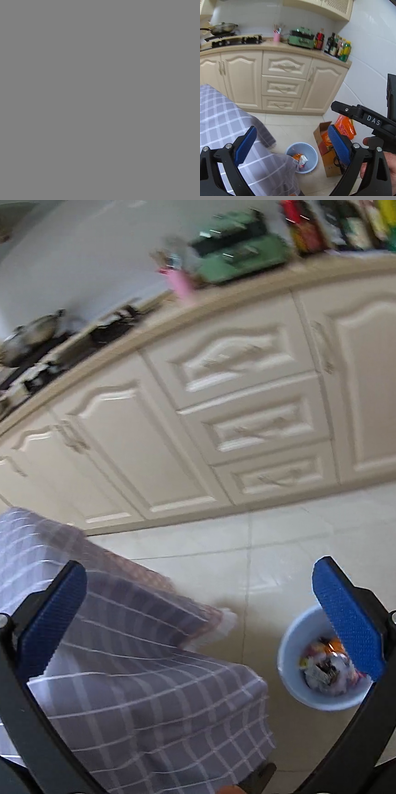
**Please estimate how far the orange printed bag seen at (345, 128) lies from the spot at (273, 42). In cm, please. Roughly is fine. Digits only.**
112

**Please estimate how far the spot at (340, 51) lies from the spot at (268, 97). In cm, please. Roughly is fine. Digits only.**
90

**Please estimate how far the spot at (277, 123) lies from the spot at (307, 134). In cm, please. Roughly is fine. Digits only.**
38

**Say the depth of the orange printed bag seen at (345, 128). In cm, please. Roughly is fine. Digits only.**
76

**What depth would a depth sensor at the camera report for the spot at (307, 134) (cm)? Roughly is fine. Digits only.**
103

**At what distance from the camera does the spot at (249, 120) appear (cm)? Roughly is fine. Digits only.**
21

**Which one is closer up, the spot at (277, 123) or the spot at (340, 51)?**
spot at (340, 51)

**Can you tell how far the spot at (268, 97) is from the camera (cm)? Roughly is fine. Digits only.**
92

